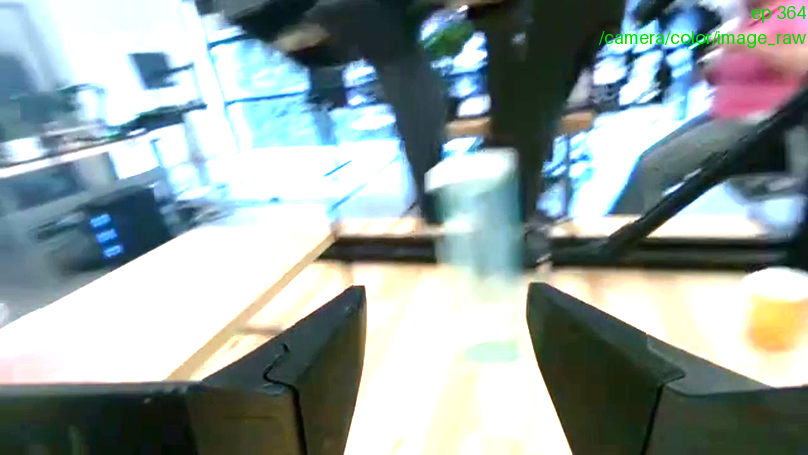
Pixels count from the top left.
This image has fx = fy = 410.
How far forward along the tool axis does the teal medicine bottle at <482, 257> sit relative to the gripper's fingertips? about 1.9 cm
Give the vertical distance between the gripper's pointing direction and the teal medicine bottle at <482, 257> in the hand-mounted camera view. up 0.4 cm
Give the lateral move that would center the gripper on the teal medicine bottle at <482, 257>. right 1.3 cm
